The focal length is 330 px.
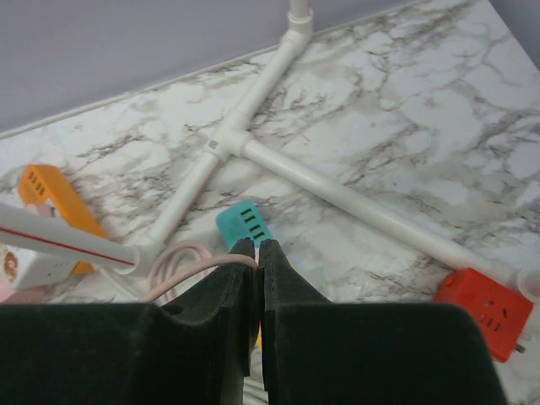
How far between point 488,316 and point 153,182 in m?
0.401

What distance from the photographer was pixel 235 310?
0.077 metres

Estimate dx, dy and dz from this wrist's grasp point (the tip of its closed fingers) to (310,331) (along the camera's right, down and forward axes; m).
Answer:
(0.010, -0.007, -0.117)

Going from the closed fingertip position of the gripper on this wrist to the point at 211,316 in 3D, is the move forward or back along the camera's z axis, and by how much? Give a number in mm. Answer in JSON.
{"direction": "back", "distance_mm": 83}

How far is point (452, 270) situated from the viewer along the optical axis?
0.356 m

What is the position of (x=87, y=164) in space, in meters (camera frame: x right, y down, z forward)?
(-0.261, -0.057, 0.464)

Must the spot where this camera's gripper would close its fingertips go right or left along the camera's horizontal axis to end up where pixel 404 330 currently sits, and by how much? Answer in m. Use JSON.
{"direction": "right", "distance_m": 0.019}

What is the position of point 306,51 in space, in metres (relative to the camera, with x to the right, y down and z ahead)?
(0.050, -0.221, 0.476)

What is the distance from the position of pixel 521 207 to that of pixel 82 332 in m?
0.449

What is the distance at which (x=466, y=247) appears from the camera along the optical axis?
361 millimetres

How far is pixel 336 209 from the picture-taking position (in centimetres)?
39.5

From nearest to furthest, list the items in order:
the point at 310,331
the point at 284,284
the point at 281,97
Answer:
the point at 310,331
the point at 284,284
the point at 281,97

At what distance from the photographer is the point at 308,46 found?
47.9cm

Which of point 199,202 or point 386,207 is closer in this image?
point 386,207

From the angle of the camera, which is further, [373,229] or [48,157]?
[48,157]

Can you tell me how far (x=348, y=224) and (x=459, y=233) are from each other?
12.2 cm

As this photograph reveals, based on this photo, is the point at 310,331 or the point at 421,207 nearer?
the point at 310,331

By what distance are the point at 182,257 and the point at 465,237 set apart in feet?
1.065

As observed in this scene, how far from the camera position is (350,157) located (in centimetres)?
41.4

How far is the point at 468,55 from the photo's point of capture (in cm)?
43.9

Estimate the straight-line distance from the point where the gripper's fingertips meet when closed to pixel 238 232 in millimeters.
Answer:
224

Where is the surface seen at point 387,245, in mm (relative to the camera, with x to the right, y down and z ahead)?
(131, 46, 374)

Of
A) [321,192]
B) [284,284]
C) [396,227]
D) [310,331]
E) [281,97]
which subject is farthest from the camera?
[281,97]

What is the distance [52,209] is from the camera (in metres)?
0.396

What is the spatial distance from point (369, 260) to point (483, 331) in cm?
12.4

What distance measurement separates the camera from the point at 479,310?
0.288 m

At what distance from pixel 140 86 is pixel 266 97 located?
19.9 centimetres
